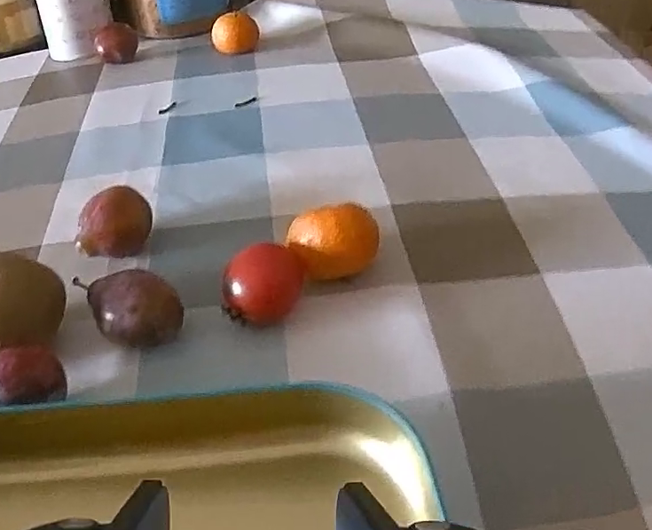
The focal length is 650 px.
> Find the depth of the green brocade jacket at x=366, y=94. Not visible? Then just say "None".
None
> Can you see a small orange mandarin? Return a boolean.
True
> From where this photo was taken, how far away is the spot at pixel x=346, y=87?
46.7 cm.
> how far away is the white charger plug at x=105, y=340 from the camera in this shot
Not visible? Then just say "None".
None
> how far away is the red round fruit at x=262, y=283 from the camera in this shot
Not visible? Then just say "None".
27.5 cm.
